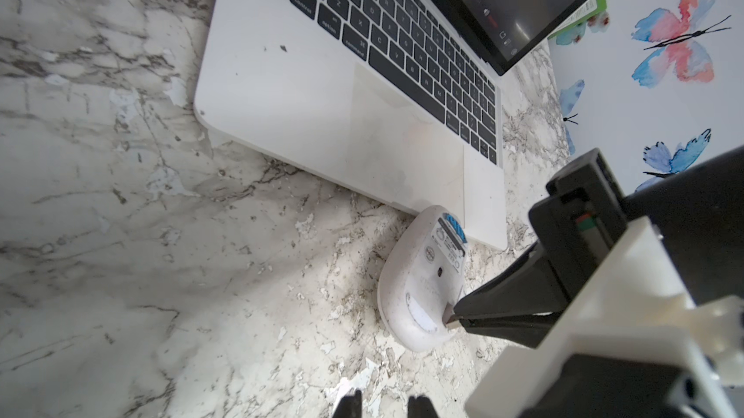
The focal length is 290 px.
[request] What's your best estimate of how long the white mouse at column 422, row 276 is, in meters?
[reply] 0.097m
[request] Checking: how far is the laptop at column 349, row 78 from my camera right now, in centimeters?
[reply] 20.6cm
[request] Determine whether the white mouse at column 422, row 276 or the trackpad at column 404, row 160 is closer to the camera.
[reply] The white mouse
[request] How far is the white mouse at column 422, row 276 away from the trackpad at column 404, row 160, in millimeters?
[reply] 94mm
